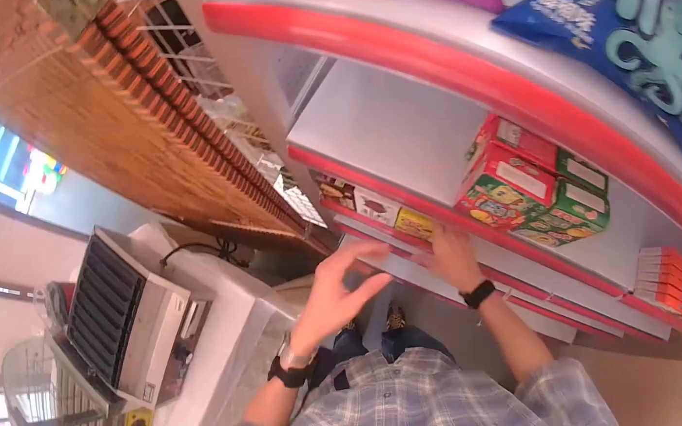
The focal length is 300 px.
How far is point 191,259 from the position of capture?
693 mm

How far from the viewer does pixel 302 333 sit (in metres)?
0.36

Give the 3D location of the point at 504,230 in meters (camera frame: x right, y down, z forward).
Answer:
(0.242, 0.030, 0.399)

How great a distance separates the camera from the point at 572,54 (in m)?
0.14

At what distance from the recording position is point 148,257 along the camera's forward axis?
0.66 metres

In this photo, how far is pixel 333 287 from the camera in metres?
0.35

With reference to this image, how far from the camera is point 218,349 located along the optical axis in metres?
0.65

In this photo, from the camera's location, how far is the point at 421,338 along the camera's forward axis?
0.74 m

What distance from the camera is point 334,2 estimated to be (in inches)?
6.87

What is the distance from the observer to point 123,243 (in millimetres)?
724
